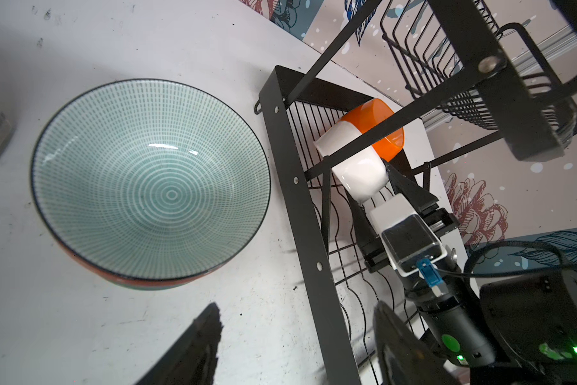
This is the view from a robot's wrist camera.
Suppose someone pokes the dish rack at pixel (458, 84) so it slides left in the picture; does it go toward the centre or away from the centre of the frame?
Toward the centre.

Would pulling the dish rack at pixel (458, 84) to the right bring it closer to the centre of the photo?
No.

